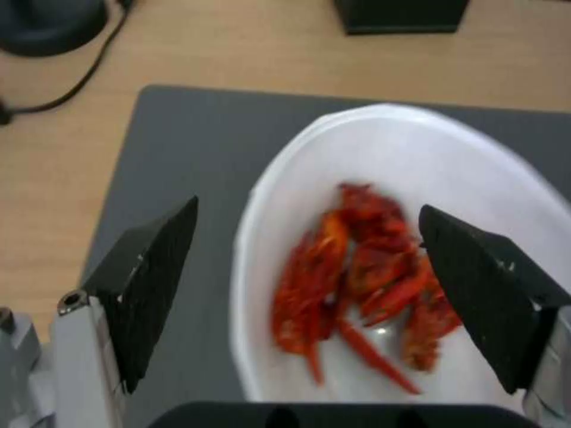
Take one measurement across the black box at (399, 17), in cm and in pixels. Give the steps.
Real size ≈ 19.2 cm
Opposite edges: (341, 17), (461, 17)
Apparent size = 461 − 341 = 120 px
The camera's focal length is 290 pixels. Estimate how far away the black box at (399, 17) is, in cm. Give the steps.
Distance from the camera = focal length × real size ÷ apparent size = 290 × 19.2 ÷ 120 = 46.4 cm
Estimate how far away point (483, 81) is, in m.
0.43
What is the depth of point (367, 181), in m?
0.25
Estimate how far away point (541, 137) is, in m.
0.38
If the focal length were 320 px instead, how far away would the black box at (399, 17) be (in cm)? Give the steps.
Distance from the camera = focal length × real size ÷ apparent size = 320 × 19.2 ÷ 120 = 51.2 cm
